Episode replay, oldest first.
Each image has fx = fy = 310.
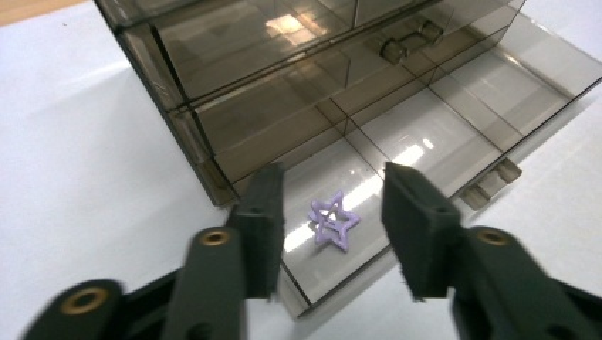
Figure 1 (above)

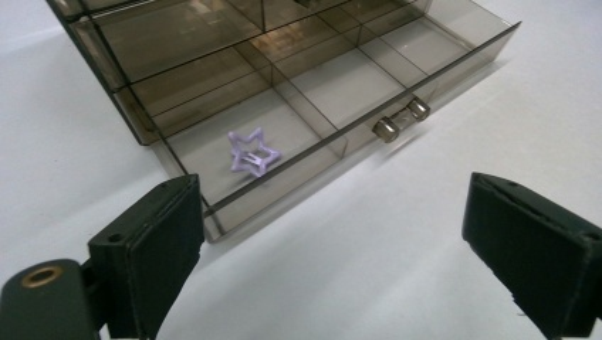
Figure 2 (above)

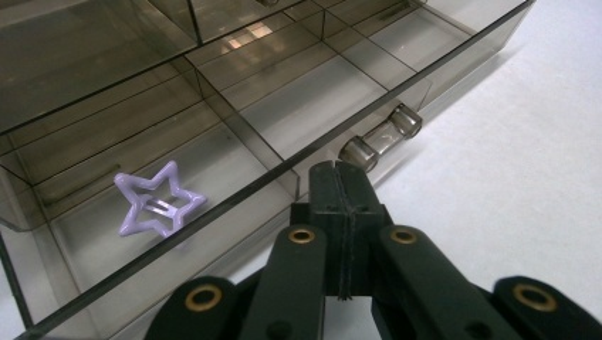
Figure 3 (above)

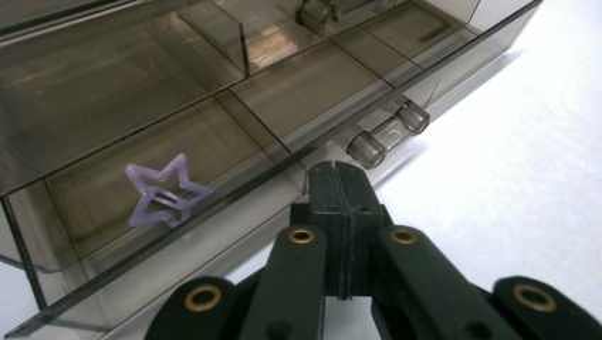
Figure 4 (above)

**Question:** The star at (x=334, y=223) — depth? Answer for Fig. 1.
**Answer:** 15.9 cm

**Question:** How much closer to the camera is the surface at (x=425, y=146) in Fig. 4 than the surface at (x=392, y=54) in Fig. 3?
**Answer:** 3.2 cm

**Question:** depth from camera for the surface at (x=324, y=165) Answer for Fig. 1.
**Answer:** 17.6 cm

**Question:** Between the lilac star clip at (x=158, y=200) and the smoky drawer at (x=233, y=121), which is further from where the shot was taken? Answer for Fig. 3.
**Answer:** the smoky drawer

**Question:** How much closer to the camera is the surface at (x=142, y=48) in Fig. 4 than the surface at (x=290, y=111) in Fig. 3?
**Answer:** 7.2 cm

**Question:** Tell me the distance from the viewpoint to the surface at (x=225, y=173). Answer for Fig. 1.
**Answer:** 14.2 cm

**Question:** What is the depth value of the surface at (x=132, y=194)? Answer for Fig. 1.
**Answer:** 16.6 cm

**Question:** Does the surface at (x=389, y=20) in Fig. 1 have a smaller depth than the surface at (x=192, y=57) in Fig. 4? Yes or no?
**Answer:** no

